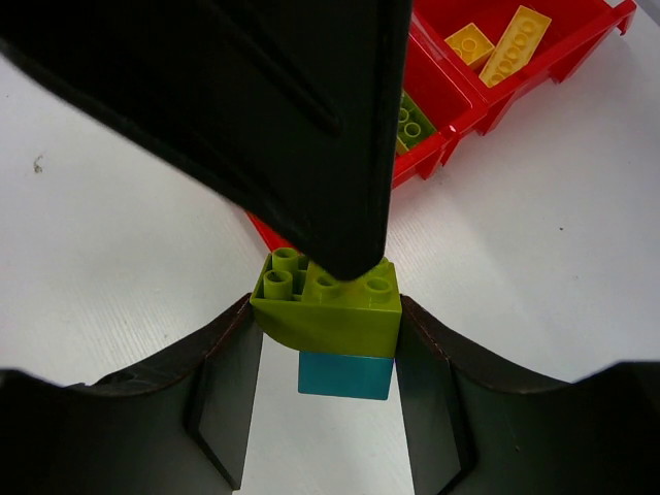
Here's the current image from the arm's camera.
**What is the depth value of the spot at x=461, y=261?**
~33.1 cm.

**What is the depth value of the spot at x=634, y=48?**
~37.0 cm.

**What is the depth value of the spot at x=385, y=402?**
~30.8 cm.

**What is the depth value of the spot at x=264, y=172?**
~7.5 cm.

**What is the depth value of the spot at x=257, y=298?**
~12.8 cm.

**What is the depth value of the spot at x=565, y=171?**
~34.6 cm.

